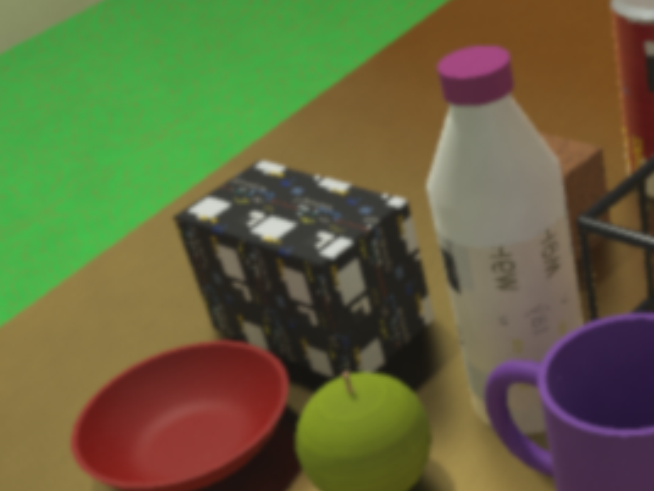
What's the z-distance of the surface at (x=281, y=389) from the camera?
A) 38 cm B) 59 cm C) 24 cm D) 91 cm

B

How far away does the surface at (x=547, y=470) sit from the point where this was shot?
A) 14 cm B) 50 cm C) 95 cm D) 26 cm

B

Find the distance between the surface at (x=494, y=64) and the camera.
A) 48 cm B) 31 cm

A

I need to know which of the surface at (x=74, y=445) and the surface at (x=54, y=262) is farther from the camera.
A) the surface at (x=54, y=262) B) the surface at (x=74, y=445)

A

